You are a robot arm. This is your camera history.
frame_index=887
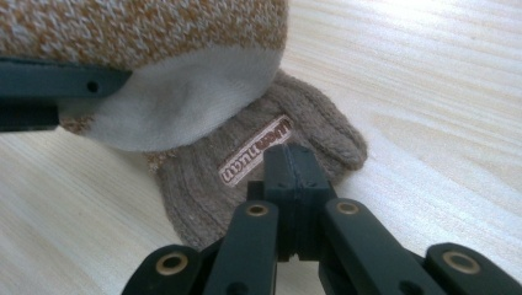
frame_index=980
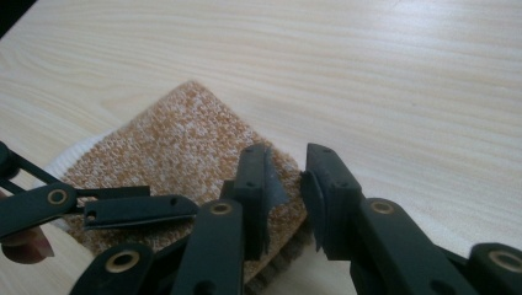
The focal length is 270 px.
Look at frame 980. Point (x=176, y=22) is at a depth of 293 mm.
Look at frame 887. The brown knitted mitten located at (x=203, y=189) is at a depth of 124 mm.
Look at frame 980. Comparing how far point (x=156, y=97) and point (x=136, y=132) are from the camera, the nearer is point (x=136, y=132).
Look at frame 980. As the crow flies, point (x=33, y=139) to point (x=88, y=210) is 255 mm.
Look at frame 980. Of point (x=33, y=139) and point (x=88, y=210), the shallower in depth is point (x=88, y=210).
